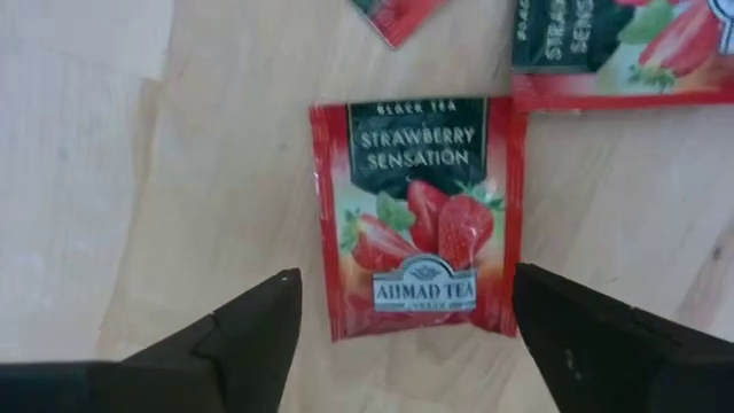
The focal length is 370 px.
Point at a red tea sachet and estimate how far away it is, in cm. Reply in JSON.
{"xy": [421, 156], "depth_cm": 11.2}
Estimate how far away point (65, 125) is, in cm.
11.4
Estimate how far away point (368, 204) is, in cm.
11.5
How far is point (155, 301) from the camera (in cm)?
12.7
